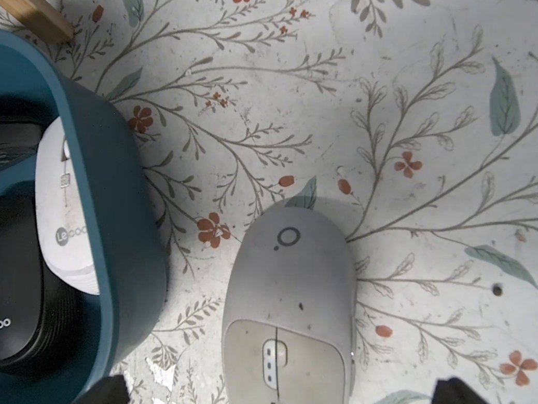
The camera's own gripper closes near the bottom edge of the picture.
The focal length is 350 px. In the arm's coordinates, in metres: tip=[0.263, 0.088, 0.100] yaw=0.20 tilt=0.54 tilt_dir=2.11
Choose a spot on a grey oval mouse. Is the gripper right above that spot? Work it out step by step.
Grey oval mouse: at (291, 322)
Where the gripper would land: (312, 332)
Offset right in the image ≈ -0.008 m
Offset up in the image ≈ 0.004 m
Image right, in the arm's axes = (cos(yaw), sin(yaw)) = (cos(0.20), sin(0.20)) = (0.980, 0.199)
Image up, in the arm's axes = (-sin(yaw), cos(yaw)) = (-0.199, 0.980)
Move = offset right · image right + offset up · image up = -0.008 · (0.980, 0.199) + 0.004 · (-0.199, 0.980) = (-0.009, 0.002) m
Target = tip + move = (0.263, 0.088) + (-0.009, 0.002) = (0.254, 0.090) m
Length of the move = √((-0.009)² + 0.002²) = 0.009 m
Lined up (within 0.02 m)? 0.009 < 0.02, so yes
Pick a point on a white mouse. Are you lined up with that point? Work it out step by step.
White mouse: at (64, 215)
Where the gripper would land: (312, 332)
Offset right in the image ≈ -0.128 m
Offset up in the image ≈ 0.045 m
Image right, in the arm's axes = (cos(yaw), sin(yaw)) = (cos(0.20), sin(0.20)) = (0.980, 0.199)
Image up, in the arm's axes = (-sin(yaw), cos(yaw)) = (-0.199, 0.980)
Move = offset right · image right + offset up · image up = -0.128 · (0.980, 0.199) + 0.045 · (-0.199, 0.980) = (-0.134, 0.019) m
Target = tip + move = (0.263, 0.088) + (-0.134, 0.019) = (0.129, 0.107) m
Length of the move = √((-0.134)² + 0.019²) = 0.135 m
Lined up (within 0.02 m)? 0.135 ≥ 0.02, so no
